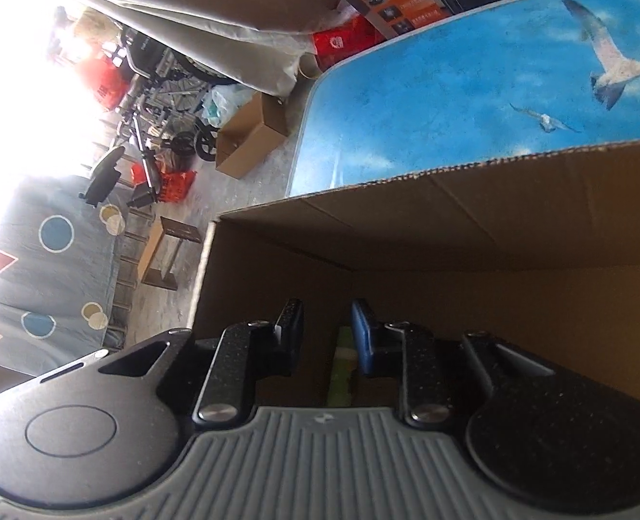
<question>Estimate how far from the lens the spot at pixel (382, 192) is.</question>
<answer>4.9 inches</answer>
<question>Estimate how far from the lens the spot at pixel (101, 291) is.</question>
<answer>77.0 inches</answer>
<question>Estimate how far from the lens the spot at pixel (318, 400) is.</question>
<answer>9.3 inches</answer>
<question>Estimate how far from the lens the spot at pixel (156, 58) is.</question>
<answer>50.0 inches</answer>
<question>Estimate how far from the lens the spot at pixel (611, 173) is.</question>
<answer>2.9 inches</answer>
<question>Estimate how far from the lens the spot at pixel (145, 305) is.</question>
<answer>75.5 inches</answer>
